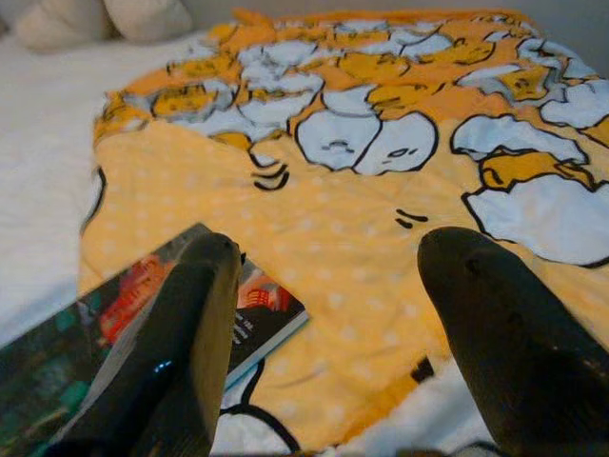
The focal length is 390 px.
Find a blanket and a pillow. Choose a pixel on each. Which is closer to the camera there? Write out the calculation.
Blanket: at (324, 138), depth ~ 49.3 cm
Pillow: at (143, 21), depth ~ 97.3 cm
Compare the depths: 49.3 < 97.3
Answer: blanket
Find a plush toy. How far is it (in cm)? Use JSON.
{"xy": [48, 26], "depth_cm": 101.9}
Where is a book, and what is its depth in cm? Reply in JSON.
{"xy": [49, 366], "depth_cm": 25.4}
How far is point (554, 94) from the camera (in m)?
0.52
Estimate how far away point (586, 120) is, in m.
0.46
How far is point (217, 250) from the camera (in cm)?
8.6
